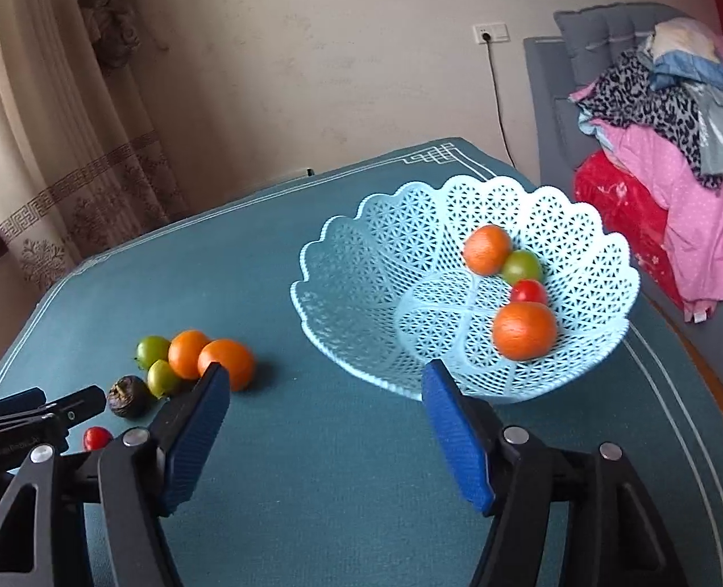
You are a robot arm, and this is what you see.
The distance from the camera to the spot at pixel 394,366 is 20.0cm.
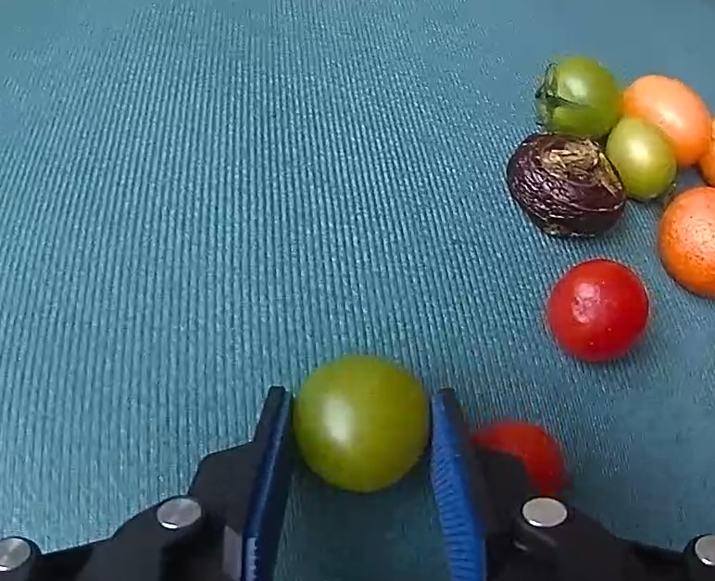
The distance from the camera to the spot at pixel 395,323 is 15.2cm.
